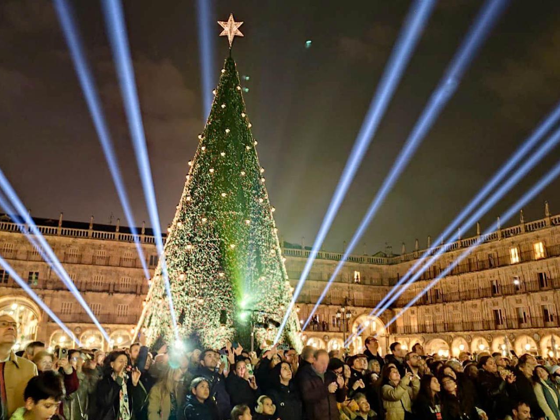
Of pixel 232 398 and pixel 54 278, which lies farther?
pixel 54 278

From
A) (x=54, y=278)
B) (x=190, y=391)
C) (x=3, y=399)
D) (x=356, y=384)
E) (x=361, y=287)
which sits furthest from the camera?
(x=361, y=287)

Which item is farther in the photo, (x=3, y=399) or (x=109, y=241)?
(x=109, y=241)

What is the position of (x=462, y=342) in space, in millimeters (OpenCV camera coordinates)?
(13807, 10062, 35405)

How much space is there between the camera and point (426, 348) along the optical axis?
37.8 m

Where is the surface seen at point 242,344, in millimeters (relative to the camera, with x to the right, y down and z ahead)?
(-753, 2646, 8875)

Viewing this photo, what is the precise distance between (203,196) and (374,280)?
35698mm

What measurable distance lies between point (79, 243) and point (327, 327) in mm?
21499

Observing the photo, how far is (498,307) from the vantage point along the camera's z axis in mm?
33561

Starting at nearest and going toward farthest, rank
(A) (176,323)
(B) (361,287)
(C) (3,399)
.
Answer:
(C) (3,399)
(A) (176,323)
(B) (361,287)

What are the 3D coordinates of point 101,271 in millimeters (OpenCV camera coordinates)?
(-13743, 4778, 33904)

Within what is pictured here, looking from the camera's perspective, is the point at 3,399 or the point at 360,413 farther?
the point at 360,413

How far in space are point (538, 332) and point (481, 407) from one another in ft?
92.8

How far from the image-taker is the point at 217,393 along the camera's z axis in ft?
17.8

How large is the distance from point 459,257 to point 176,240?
105 ft

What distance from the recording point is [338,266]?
1646 inches

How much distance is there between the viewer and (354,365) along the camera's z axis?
683 cm

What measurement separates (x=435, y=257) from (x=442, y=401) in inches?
1385

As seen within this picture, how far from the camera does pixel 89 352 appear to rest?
649cm

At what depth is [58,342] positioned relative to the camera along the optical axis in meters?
31.4

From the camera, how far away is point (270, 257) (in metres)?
10.1

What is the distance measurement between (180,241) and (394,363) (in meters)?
4.93

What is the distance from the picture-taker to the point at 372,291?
42.6 meters
